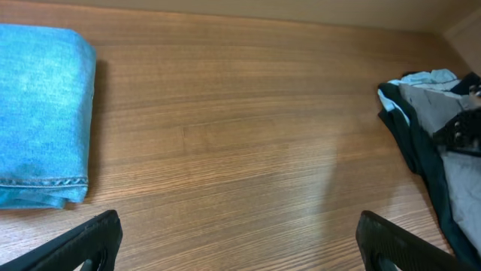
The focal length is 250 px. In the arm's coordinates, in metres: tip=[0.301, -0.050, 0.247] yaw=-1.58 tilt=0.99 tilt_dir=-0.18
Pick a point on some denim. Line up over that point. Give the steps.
Denim: at (43, 117)
Going straight down, the gripper lands at: (187, 256)
Error right in the picture ≈ -0.196 m
Error up in the picture ≈ 0.147 m
Picture right, in the arm's axes = (cos(yaw), sin(yaw)) = (cos(-1.58), sin(-1.58)) = (-0.009, -1.000)
Picture up, in the arm's axes = (-sin(yaw), cos(yaw)) = (1.000, -0.009)
Move = error right × picture right + error up × picture up = -0.196 × (-0.009, -1.000) + 0.147 × (1.000, -0.009) = (0.149, 0.195) m
Target = tip + move = (0.301, -0.050) + (0.149, 0.195) = (0.450, 0.145) m
Distance to move = √(0.149² + 0.195²) = 0.245 m
Lined up to begin with (within 0.02 m)? 0.245 ≥ 0.02, so no
